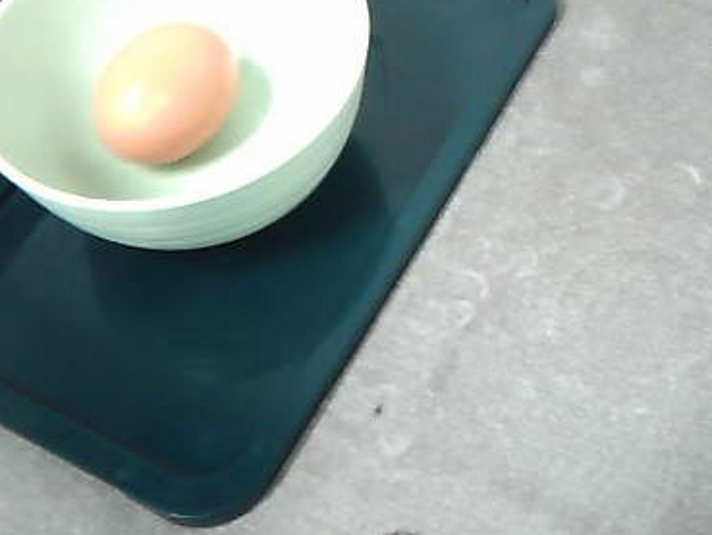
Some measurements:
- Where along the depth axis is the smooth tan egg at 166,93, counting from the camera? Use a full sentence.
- Relative to the camera, the smooth tan egg at 166,93 sits at a depth of 300 millimeters.
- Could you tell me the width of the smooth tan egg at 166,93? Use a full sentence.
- In reality, the smooth tan egg at 166,93 is 55 millimeters wide.
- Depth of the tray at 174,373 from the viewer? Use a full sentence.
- Looking through the camera, the tray at 174,373 is about 296 millimeters away.
